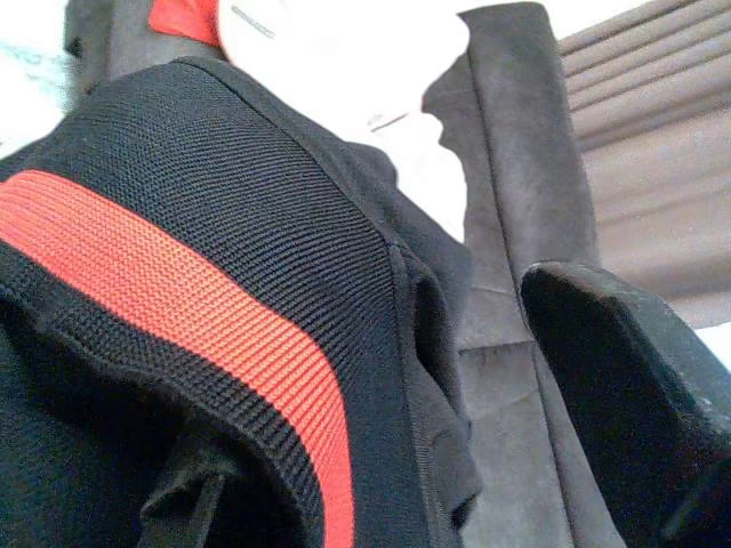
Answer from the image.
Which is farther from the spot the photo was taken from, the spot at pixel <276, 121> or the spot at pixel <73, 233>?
spot at pixel <276, 121>
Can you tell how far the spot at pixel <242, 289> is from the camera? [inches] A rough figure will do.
3
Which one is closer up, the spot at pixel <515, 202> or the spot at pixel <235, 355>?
spot at pixel <235, 355>
